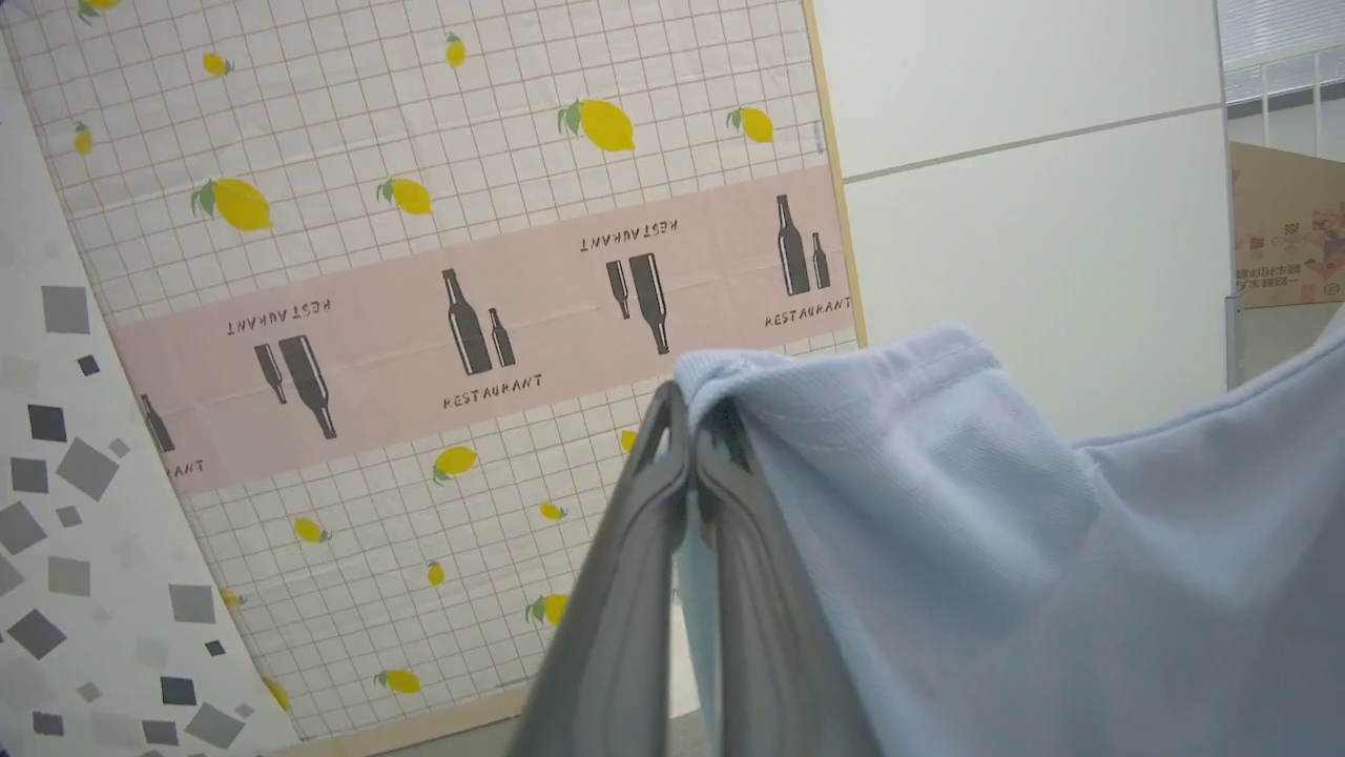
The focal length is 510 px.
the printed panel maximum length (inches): 47.6
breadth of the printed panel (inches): 11.7
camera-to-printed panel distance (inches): 32.7
